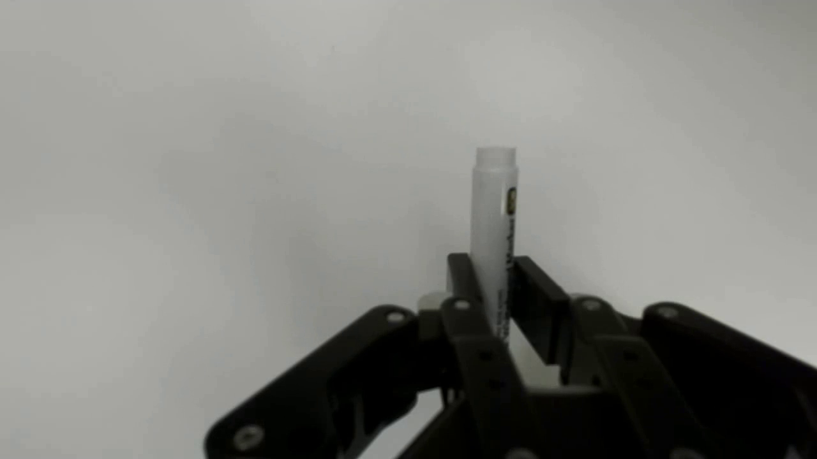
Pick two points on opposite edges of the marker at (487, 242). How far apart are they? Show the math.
Real size ≈ 1.5 cm
Edges: (469, 242), (513, 244)
Size in the image = √((513 − 469)² + (244 − 242)²) = 44 px
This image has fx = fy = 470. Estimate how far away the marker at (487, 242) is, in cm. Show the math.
Distance from the camera = focal length × real size ÷ size in the image = 470 × 1.5 ÷ 44 = 16.0 cm
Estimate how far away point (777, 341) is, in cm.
30.4
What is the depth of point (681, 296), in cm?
30.8
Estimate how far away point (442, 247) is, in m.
0.322
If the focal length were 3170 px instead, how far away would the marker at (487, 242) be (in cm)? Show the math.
Distance from the camera = focal length × real size ÷ size in the image = 3170 × 1.5 ÷ 44 = 108.1 cm
